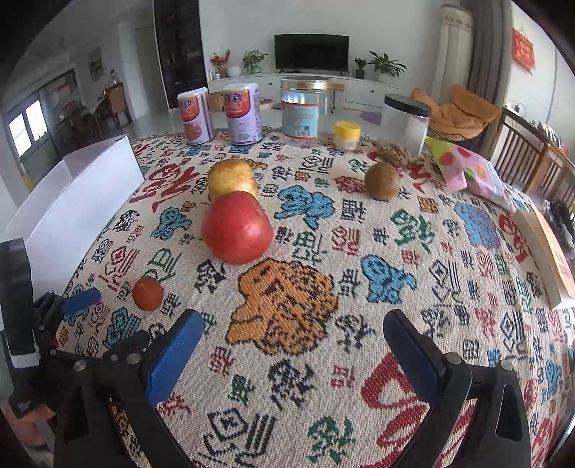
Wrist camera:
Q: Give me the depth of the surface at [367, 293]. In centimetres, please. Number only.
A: 19.0
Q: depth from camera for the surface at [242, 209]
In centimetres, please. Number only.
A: 17.5
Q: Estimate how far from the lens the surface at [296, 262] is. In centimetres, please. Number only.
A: 21.3
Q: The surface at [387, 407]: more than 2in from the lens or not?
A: Yes.
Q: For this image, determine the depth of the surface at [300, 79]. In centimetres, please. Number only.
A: 29.1
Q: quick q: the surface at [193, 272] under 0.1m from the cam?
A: No.
